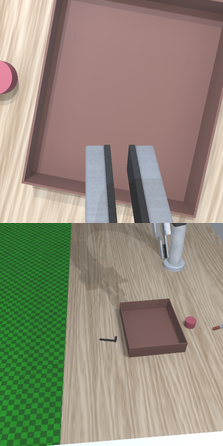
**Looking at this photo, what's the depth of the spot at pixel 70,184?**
around 0.347 metres

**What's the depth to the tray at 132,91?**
around 0.360 metres

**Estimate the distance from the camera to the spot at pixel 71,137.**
around 0.361 metres

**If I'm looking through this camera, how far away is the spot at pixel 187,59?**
around 0.359 metres

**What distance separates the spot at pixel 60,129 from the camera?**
around 0.360 metres

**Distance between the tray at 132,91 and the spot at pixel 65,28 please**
around 0.100 metres

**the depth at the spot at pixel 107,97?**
around 0.359 metres

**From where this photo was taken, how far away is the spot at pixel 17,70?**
around 0.356 metres

